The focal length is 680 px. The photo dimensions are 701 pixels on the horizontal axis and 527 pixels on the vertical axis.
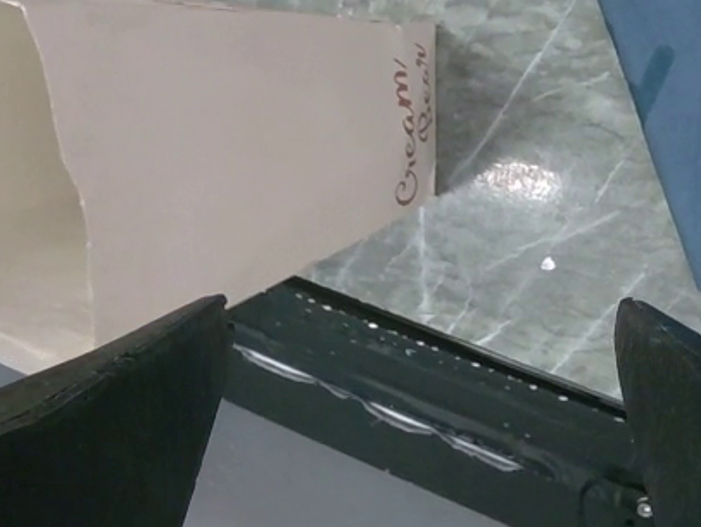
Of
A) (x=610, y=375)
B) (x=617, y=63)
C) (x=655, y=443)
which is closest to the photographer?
(x=655, y=443)

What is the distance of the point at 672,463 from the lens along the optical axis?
10.9 centimetres

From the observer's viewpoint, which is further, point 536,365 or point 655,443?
point 536,365

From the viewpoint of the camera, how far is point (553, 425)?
0.444 m

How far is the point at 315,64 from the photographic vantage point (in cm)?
29.3

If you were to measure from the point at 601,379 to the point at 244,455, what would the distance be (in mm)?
316

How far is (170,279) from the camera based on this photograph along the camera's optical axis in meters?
0.235

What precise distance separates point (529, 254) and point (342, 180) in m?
0.155

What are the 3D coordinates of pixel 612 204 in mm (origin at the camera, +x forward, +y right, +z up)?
(384, 154, 35)

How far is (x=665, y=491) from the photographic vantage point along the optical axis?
112 millimetres

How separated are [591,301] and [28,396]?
364 millimetres

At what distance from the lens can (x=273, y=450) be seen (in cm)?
57.7

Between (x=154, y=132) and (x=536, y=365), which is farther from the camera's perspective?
(x=536, y=365)

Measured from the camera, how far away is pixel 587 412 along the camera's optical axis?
1.409 ft

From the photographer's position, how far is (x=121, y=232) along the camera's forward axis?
214mm

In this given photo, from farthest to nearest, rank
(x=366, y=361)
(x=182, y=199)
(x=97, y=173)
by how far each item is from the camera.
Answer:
(x=366, y=361), (x=182, y=199), (x=97, y=173)

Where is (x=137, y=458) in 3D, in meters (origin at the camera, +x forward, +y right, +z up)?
(0.114, -0.033, -0.031)

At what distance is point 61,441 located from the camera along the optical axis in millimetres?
93

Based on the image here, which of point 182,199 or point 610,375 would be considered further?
point 610,375

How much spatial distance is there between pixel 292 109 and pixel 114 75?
8.8 centimetres

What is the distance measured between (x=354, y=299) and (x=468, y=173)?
0.132 metres

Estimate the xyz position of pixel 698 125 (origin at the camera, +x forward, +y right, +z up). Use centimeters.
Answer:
(33.7, 18.5, 7.3)

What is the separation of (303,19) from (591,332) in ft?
0.849
